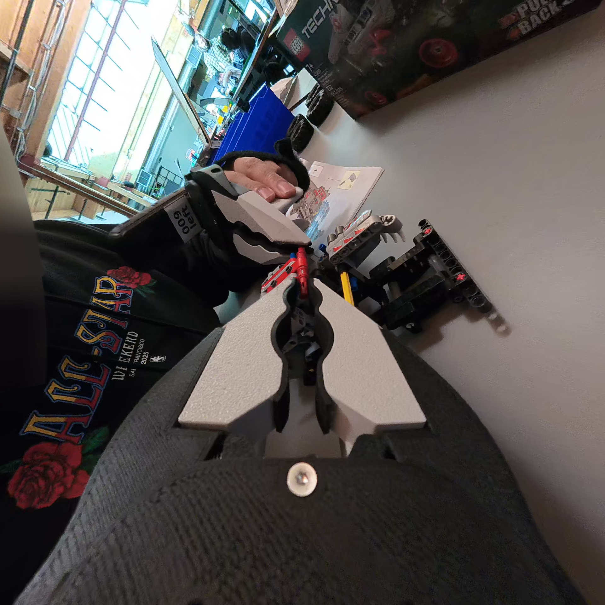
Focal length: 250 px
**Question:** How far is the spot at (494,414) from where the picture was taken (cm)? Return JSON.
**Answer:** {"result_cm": 12.9}

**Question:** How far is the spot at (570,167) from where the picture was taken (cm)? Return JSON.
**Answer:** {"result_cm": 14.0}

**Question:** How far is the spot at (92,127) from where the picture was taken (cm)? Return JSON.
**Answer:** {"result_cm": 478.2}

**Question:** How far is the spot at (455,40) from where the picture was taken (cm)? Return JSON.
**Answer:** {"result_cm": 21.3}

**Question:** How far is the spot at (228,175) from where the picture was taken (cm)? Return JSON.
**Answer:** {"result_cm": 23.2}

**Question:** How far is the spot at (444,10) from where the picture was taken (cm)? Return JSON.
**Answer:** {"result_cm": 19.8}

